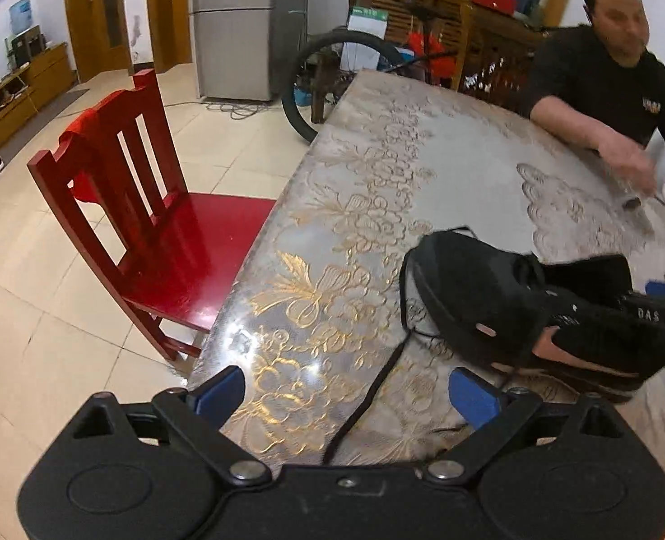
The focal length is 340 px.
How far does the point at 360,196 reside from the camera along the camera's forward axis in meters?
0.399

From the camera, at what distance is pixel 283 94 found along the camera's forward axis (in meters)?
1.525

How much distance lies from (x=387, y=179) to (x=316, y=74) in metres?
1.580

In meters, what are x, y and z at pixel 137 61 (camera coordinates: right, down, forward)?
(-1.820, -1.959, 2.273)

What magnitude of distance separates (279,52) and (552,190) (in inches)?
71.75

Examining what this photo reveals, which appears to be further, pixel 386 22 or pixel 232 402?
pixel 386 22

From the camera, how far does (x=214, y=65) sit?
172.5 centimetres

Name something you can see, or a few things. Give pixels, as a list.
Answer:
- flat black lace [375,389]

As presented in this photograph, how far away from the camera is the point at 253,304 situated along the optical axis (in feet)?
0.977

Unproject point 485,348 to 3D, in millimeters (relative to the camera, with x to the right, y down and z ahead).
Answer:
(125, 63, 251)

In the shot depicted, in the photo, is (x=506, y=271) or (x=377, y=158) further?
(x=377, y=158)

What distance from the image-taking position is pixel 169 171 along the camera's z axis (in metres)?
0.771

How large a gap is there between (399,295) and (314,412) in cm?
13.8

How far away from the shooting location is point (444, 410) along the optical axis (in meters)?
0.252

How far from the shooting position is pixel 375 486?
51 millimetres

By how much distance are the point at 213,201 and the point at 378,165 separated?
545 mm

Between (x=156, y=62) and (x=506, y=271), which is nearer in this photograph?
(x=506, y=271)

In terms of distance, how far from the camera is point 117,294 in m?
0.650
